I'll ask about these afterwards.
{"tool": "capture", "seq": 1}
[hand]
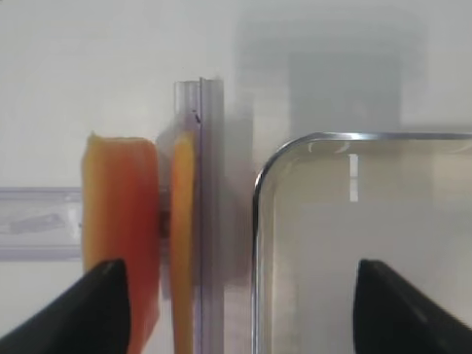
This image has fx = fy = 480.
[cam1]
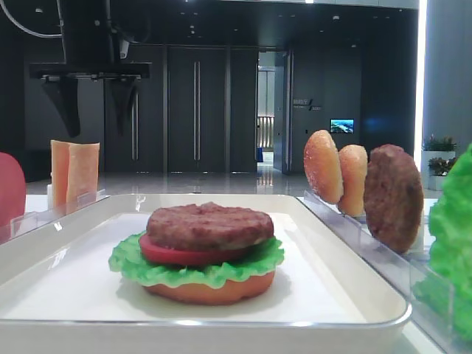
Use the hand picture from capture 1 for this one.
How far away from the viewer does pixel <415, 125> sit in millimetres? 220
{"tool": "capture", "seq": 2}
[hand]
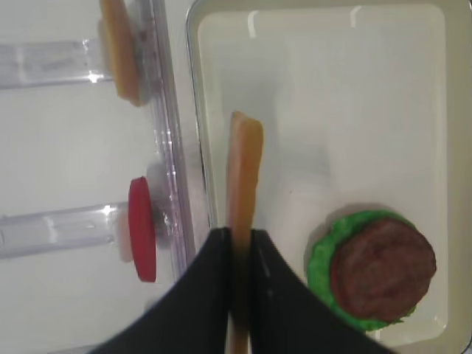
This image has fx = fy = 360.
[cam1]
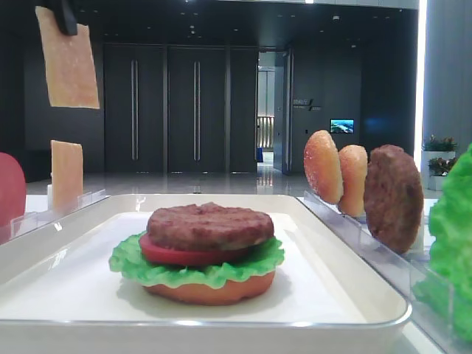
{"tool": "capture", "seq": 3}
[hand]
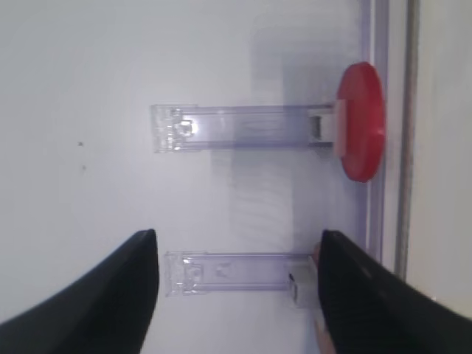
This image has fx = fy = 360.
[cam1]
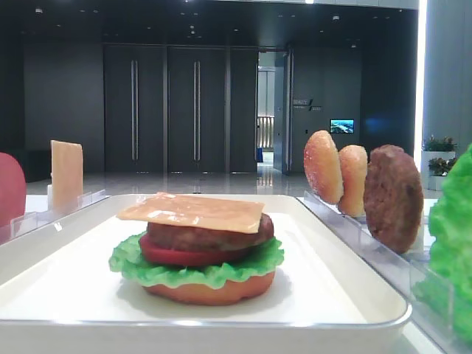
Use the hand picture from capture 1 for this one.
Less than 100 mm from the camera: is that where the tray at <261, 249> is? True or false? false
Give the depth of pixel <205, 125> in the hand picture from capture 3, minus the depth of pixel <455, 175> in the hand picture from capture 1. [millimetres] 72
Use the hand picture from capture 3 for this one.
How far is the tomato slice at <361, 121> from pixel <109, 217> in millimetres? 219
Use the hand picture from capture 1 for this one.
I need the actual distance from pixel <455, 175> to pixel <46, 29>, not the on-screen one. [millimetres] 201
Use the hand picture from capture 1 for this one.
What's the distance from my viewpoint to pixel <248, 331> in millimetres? 235
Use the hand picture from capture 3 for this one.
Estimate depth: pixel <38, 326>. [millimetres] 66
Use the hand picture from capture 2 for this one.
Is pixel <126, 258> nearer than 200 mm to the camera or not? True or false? false
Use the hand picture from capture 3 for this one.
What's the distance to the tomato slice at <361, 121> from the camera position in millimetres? 225
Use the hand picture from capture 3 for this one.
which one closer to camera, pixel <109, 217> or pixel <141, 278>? pixel <141, 278>
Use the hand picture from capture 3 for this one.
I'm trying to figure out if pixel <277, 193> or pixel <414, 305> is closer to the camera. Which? pixel <414, 305>
